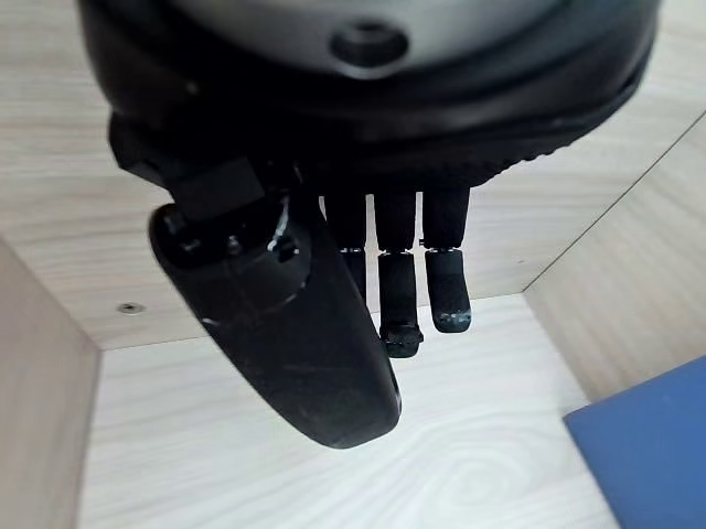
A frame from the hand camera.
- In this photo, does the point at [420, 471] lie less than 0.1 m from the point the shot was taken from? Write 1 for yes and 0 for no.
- 0
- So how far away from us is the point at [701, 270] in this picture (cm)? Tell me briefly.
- The point at [701, 270] lies at roughly 25.6 cm from the camera.
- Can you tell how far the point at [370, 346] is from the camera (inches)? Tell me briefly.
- The camera is separated from the point at [370, 346] by 3.2 in.
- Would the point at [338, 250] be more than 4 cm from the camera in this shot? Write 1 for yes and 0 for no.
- 1
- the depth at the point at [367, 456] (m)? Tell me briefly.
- The range from the camera to the point at [367, 456] is 0.266 m.
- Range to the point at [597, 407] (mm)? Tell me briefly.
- Looking through the camera, the point at [597, 407] is about 298 mm away.
